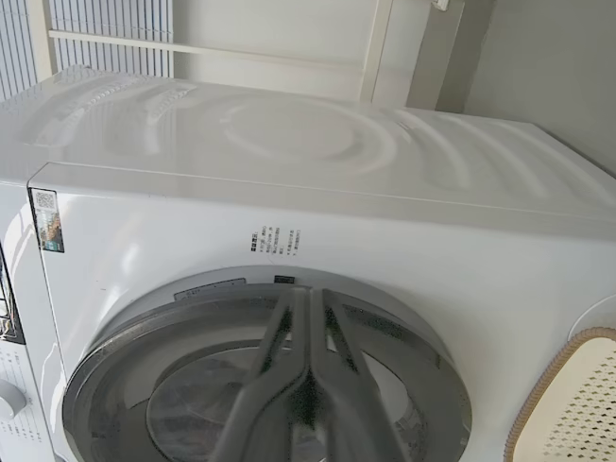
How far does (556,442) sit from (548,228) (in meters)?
0.296

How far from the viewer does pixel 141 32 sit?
43.36 inches

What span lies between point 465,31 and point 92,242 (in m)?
0.934

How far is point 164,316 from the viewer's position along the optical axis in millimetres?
436

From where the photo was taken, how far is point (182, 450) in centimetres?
62.1

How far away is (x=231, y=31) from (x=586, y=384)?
1.028 m

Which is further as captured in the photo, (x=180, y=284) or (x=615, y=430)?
(x=615, y=430)

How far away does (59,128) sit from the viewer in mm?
521

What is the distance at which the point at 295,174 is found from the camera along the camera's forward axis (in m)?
0.497

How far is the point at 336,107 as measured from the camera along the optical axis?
0.740 m

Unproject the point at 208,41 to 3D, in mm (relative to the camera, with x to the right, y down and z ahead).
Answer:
(-248, -473, 1140)

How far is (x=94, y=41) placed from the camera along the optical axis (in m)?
1.100

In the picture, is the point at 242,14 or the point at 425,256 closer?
the point at 425,256

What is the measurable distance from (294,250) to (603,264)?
311mm

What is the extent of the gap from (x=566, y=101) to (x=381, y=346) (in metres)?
0.566

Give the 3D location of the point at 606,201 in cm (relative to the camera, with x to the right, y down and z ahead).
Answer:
(33.5, -3.3, 52.7)

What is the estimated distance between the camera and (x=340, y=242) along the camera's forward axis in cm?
45.1

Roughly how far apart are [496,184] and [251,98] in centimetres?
38.6

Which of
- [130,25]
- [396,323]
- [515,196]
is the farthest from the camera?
[130,25]

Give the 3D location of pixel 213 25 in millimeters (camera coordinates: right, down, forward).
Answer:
(-233, -504, 1123)

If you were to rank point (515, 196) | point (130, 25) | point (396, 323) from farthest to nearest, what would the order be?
point (130, 25) → point (515, 196) → point (396, 323)

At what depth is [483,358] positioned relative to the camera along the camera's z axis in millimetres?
531
